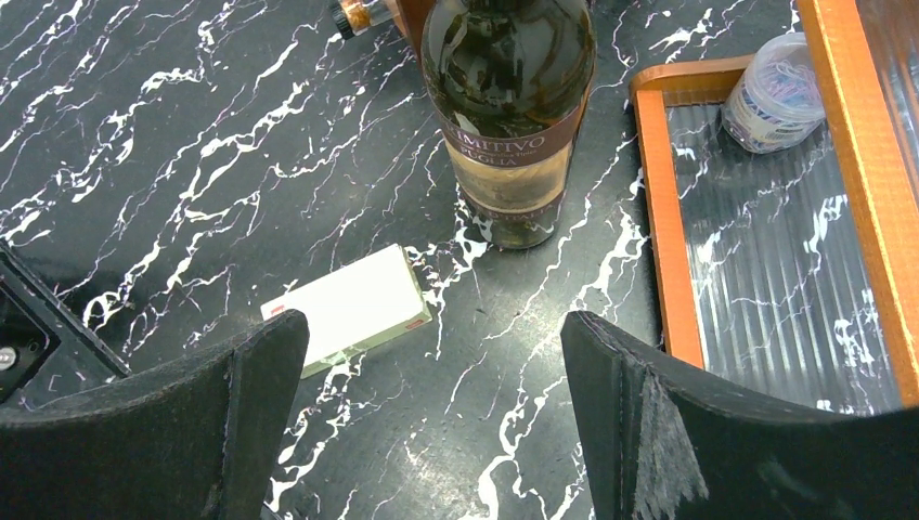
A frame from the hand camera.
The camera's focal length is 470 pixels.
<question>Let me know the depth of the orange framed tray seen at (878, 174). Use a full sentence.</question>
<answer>Along the camera's viewing axis, the orange framed tray seen at (878, 174) is 18.4 cm out.</answer>
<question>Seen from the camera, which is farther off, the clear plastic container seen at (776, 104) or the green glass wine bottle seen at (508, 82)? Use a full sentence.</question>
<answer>Of the clear plastic container seen at (776, 104) and the green glass wine bottle seen at (508, 82), the one farther from the camera is the clear plastic container.</answer>
